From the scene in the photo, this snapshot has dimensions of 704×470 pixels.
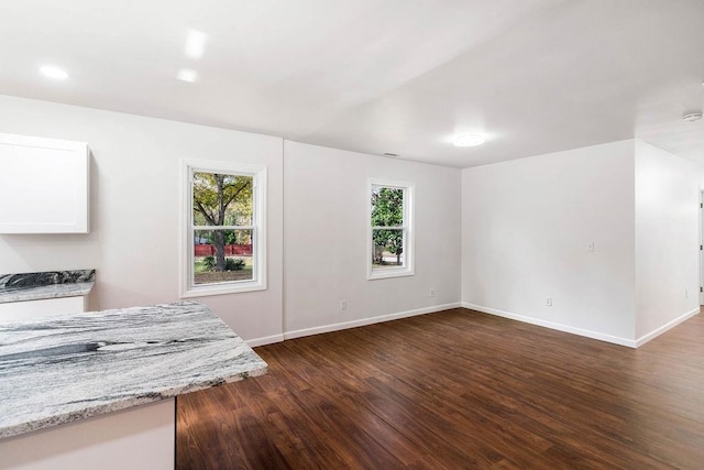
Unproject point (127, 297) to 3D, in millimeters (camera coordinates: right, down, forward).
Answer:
(-2151, 600, 3223)

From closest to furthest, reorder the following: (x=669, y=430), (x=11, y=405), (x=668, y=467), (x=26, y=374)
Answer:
1. (x=11, y=405)
2. (x=26, y=374)
3. (x=668, y=467)
4. (x=669, y=430)

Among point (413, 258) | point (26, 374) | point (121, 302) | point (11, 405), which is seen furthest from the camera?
point (413, 258)

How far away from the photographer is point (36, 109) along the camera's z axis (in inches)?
113

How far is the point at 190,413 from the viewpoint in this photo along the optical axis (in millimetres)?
2555

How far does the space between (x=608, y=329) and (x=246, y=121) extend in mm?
4869

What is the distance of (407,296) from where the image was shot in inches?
209

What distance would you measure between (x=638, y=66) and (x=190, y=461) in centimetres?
376

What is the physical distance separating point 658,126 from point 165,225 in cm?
509

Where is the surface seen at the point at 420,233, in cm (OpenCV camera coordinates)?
(111, -2, 546)

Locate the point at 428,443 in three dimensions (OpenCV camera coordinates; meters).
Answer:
(0.50, 1.35, 2.19)

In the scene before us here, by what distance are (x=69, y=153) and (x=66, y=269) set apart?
1008 millimetres

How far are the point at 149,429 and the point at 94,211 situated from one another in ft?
9.14

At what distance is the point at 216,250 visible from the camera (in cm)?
385

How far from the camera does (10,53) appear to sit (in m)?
2.10

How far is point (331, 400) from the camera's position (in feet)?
8.97

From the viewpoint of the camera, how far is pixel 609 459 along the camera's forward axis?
202cm

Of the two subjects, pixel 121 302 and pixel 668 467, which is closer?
pixel 668 467

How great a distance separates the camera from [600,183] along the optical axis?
13.8 ft

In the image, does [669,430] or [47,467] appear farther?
[669,430]

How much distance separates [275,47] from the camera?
6.65 ft

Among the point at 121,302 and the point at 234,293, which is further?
the point at 234,293

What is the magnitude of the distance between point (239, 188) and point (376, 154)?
2.03m
